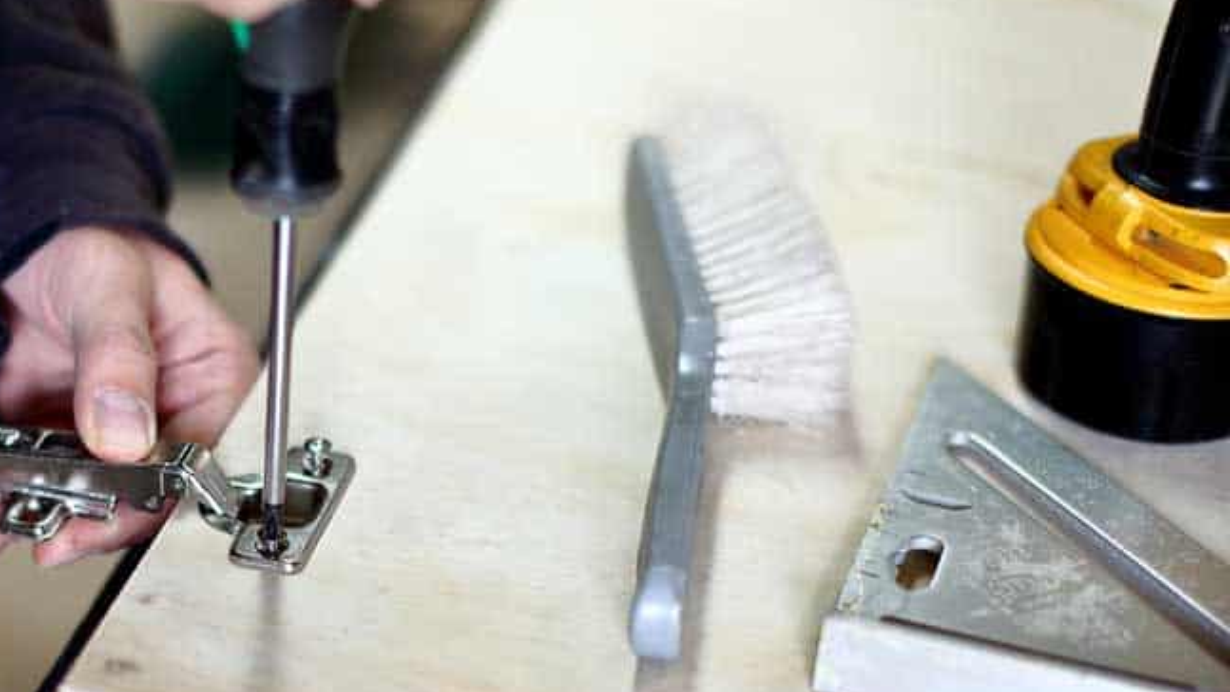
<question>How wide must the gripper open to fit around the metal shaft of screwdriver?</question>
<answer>0.6 centimeters.</answer>
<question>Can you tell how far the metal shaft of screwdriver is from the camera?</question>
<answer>92.6 centimeters.</answer>
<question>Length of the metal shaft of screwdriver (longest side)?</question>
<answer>10.4 centimeters.</answer>
